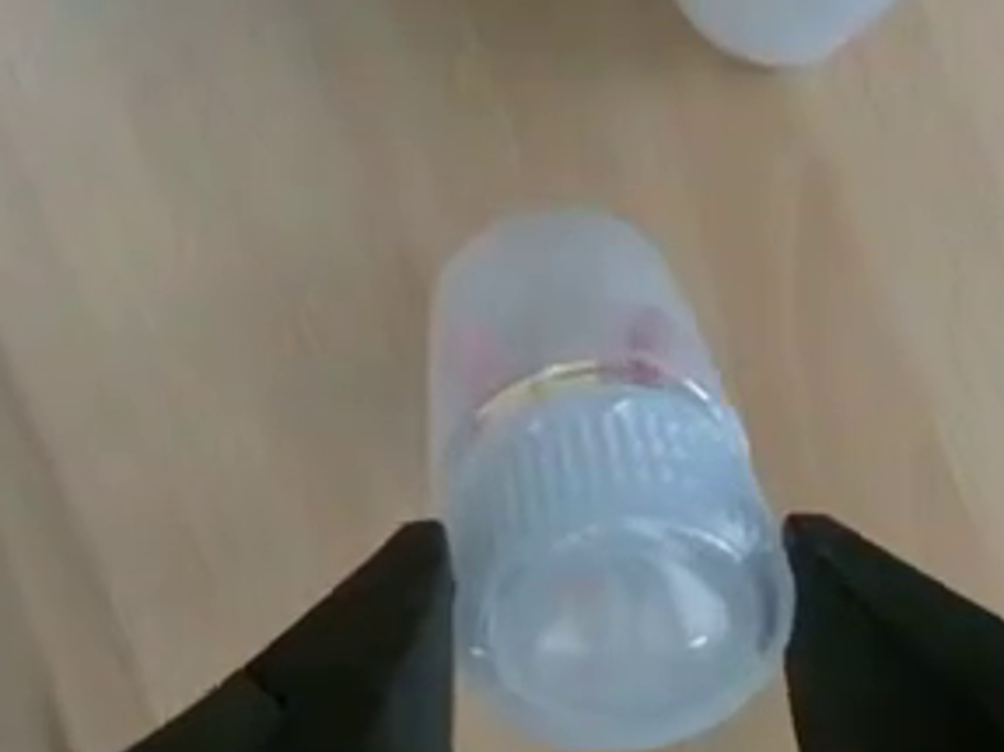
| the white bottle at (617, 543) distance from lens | 9.4 cm |
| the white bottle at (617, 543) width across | 2.8 cm |
